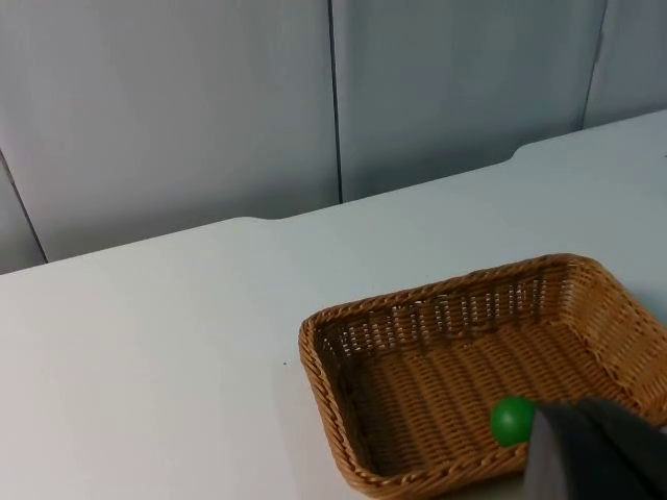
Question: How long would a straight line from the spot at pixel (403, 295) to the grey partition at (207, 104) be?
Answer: 340 mm

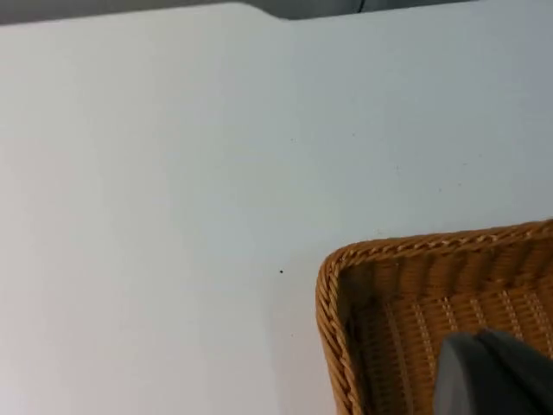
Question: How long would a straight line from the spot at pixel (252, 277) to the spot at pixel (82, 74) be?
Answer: 243 mm

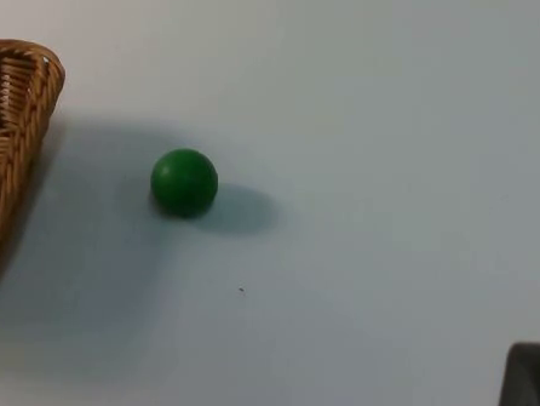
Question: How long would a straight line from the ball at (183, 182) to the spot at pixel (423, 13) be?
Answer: 301 mm

